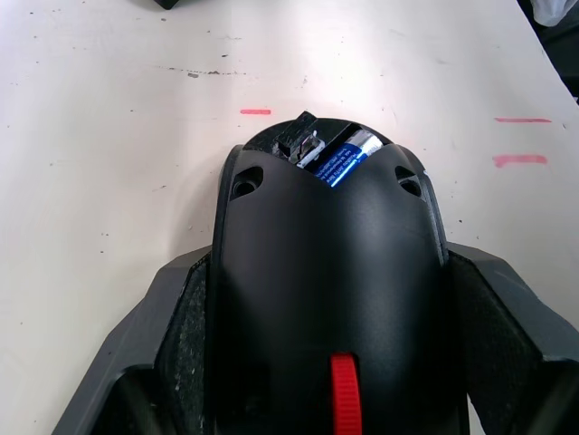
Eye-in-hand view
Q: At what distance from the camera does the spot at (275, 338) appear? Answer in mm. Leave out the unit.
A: 74
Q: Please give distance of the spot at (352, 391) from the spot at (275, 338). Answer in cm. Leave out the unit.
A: 1.8
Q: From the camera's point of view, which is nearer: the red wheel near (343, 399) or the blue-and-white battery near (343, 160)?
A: red wheel
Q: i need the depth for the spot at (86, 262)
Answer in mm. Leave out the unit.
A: 109
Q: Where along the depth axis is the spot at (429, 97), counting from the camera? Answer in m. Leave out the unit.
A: 0.150
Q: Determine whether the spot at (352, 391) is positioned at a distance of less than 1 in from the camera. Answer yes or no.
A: No
